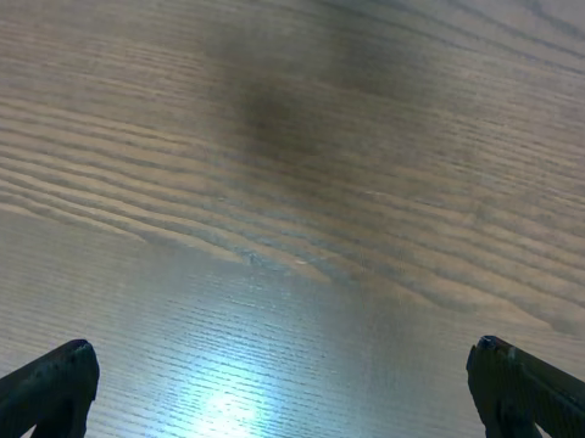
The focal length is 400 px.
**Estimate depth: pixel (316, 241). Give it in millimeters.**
284 millimeters

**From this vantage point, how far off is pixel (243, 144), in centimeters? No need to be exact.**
29 centimeters

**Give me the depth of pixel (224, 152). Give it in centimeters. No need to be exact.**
29 centimeters

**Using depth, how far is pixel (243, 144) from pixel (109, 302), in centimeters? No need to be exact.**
15 centimeters

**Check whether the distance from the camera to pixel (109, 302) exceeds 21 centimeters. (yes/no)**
yes

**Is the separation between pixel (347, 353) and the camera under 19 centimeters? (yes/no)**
no

